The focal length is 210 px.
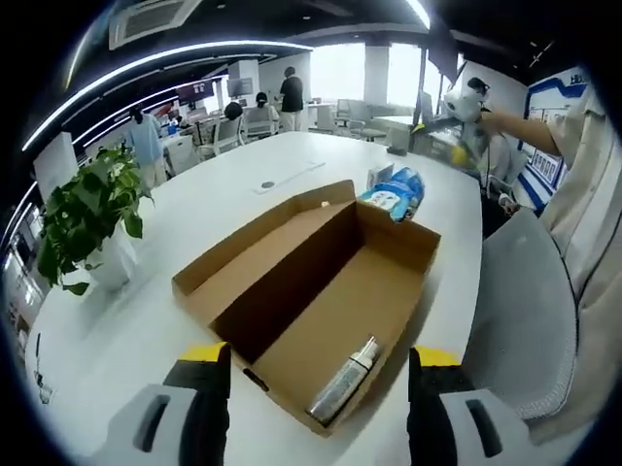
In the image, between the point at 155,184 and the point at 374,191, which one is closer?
the point at 374,191

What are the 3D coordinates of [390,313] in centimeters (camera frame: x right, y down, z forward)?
(10.1, 8.6, 27.8)

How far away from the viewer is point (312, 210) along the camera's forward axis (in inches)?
15.87

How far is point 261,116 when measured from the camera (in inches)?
101.11

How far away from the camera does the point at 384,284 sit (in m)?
0.32

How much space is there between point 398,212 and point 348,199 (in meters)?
0.12

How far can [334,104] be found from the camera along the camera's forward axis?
3.90 m

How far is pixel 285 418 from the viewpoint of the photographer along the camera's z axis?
18.0 cm

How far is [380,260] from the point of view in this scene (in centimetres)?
35.3

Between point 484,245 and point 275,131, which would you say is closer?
point 484,245

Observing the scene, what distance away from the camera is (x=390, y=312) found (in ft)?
0.92

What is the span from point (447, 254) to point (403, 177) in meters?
0.24

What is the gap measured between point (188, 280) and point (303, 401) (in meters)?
0.25

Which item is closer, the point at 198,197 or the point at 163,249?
the point at 163,249

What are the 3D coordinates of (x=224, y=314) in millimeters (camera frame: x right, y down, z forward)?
(-99, 62, 188)

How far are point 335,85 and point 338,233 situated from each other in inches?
202.93

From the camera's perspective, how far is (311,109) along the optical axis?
12.822 feet

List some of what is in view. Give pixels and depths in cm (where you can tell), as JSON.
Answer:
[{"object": "brown cardboard shoe box", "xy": [293, 282], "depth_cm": 26.8}, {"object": "silver tube", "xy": [344, 381], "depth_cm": 18.8}, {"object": "blue soft wipes pack", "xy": [397, 190], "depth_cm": 45.4}, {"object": "grey chair", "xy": [525, 321]}]
